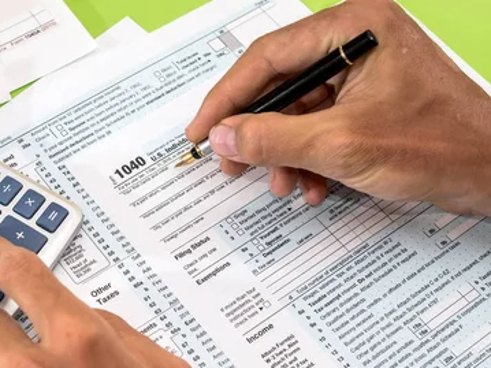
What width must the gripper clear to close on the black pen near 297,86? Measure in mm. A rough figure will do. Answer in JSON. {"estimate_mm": 10}
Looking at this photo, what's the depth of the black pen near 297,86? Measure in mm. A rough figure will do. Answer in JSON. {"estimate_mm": 545}
